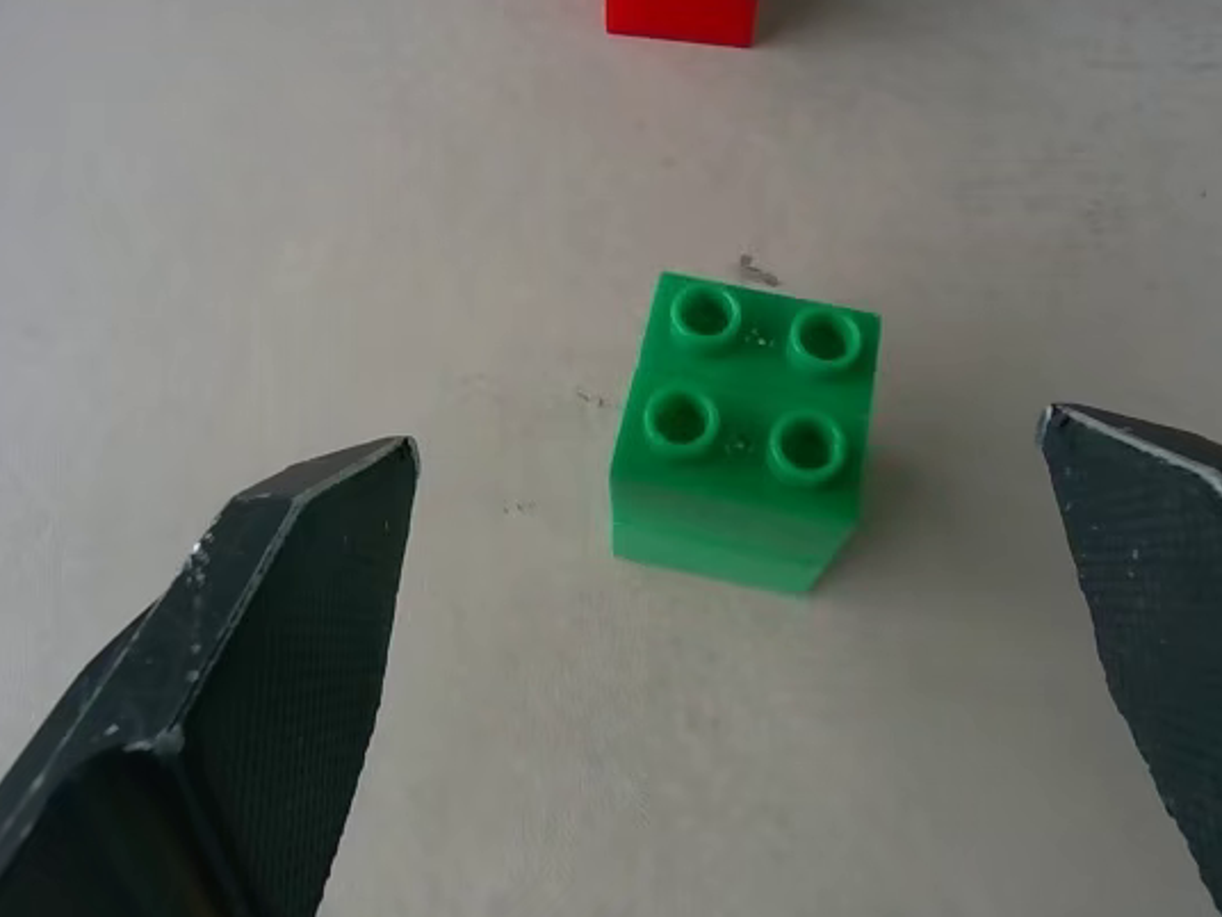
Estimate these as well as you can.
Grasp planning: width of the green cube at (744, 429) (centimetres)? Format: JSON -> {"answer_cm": 3.0}
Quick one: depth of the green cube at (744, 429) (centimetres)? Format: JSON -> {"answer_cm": 11.2}
